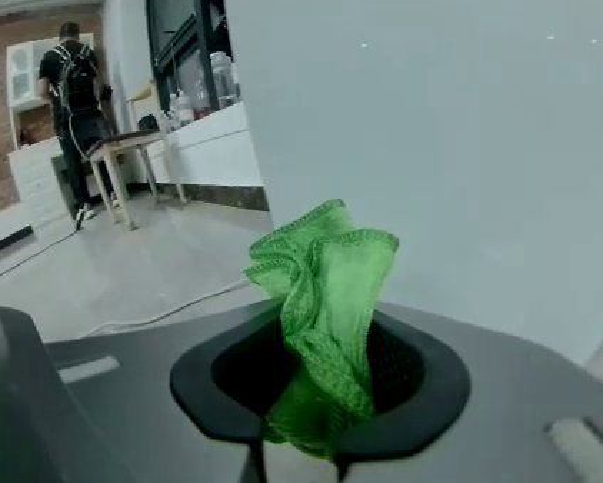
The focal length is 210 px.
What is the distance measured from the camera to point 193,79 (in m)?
1.185

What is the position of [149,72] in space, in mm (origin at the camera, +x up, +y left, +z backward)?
(1388, 1398, -1317)

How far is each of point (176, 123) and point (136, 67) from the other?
3.624 feet

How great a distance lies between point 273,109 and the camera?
13.9cm

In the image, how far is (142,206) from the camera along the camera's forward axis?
4.168ft

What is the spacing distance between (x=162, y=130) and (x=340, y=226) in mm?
1233

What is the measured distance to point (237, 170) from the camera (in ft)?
2.457

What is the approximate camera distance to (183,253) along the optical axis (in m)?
0.596

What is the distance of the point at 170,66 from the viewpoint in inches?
49.05

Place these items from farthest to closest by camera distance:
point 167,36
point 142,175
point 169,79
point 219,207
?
point 142,175
point 169,79
point 167,36
point 219,207

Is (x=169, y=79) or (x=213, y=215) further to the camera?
(x=169, y=79)

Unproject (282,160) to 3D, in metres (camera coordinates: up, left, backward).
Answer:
(0.063, 0.016, -0.162)

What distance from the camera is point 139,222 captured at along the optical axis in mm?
966

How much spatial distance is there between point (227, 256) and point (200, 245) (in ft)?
0.470

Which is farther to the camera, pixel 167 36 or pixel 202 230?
pixel 167 36

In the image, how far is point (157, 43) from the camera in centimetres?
115.0

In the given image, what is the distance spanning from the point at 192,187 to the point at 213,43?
0.820 m
